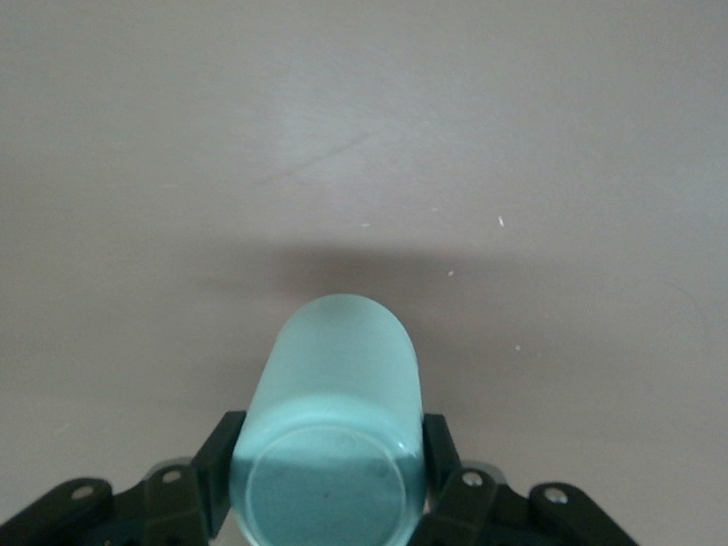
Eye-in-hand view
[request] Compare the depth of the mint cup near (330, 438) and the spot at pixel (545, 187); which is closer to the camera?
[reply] the mint cup near (330, 438)
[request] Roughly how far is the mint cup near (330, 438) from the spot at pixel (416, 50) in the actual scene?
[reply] about 9 inches
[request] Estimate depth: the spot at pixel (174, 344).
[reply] about 11 inches
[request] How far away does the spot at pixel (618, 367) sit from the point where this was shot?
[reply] about 11 inches
